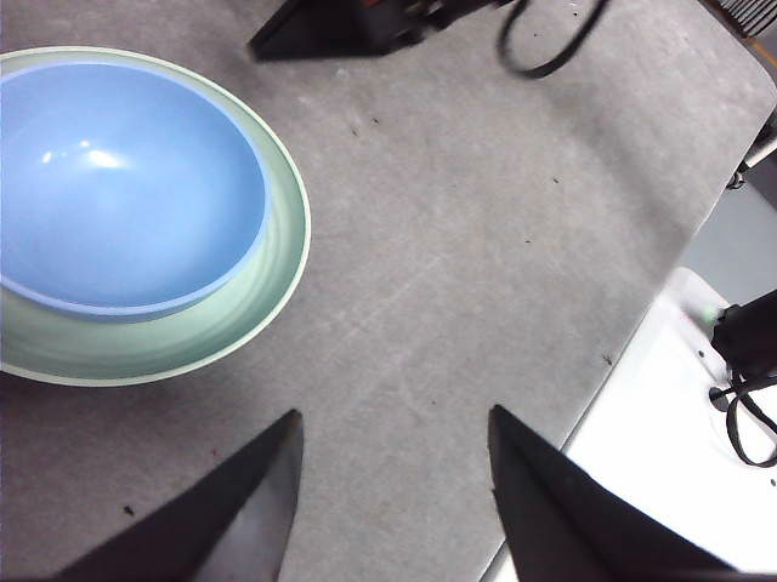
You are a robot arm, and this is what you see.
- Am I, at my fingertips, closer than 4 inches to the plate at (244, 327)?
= No
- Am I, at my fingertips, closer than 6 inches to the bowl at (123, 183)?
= No
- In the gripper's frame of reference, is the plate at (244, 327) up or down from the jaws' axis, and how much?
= 1.5 inches down
